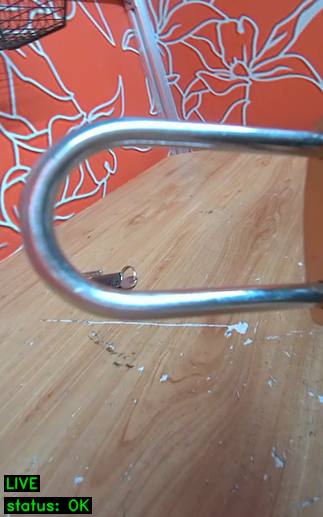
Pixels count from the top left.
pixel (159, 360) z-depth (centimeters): 22
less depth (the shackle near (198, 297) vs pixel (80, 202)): shackle near (198, 297)
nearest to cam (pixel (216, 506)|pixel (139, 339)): pixel (216, 506)
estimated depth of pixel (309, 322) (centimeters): 21
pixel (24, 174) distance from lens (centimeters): 52
